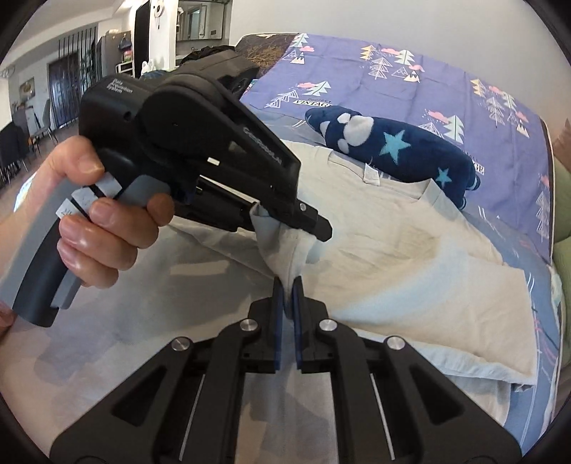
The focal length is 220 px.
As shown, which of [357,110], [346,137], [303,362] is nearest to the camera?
[303,362]

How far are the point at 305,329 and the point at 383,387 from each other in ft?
0.130

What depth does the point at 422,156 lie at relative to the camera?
27.1cm

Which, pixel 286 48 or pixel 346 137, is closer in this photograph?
pixel 346 137

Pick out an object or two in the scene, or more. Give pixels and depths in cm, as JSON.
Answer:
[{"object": "purple tree-print bedspread", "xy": [410, 71], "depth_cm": 69.9}]

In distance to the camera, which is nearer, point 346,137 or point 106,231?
point 106,231

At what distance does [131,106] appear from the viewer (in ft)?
0.212

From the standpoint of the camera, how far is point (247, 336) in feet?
0.241

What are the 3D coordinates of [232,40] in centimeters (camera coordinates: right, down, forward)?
(-45.4, -155.8, 130.8)

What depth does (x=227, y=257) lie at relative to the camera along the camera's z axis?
168 mm

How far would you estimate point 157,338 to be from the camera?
0.110 metres

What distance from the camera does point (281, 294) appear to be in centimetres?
10.9

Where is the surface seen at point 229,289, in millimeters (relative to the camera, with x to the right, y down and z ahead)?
(-40, 45, 147)

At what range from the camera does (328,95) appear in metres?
0.773

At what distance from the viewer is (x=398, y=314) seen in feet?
0.459

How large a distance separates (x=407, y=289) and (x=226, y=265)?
0.148 meters

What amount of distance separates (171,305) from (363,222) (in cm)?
18.8

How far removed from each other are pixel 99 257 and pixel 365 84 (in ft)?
3.378
